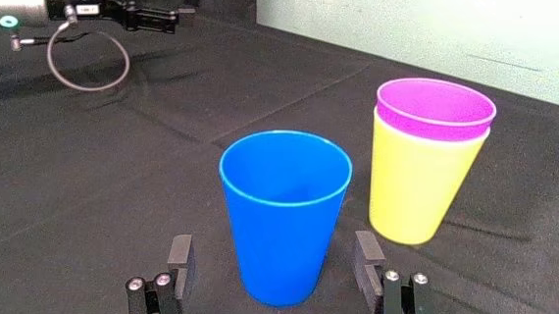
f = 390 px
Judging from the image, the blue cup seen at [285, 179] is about 93 mm long.
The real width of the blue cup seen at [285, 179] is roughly 53 mm.
